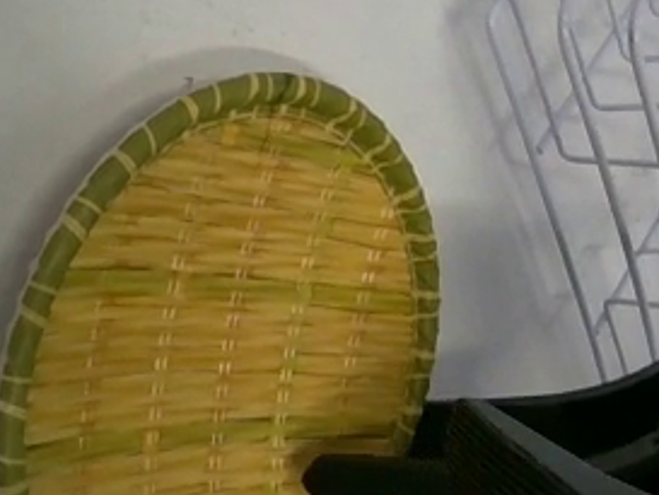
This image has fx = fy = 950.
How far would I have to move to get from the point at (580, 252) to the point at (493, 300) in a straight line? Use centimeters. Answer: 7.8 cm
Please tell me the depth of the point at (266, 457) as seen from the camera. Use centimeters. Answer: 29.8 cm
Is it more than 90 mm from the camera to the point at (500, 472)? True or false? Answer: True
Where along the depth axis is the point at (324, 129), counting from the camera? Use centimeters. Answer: 28.6 cm
